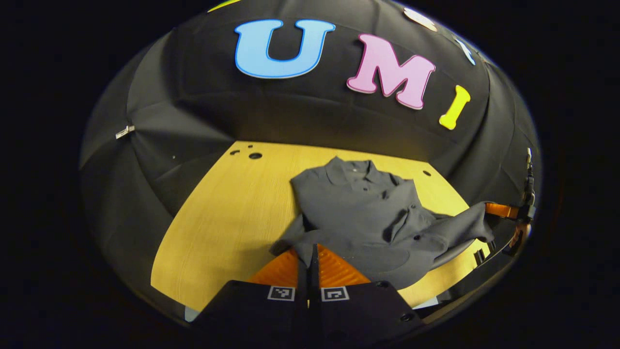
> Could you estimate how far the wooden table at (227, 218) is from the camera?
0.319 metres
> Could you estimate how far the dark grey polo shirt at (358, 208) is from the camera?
0.386 metres
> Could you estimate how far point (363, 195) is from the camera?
0.445 metres
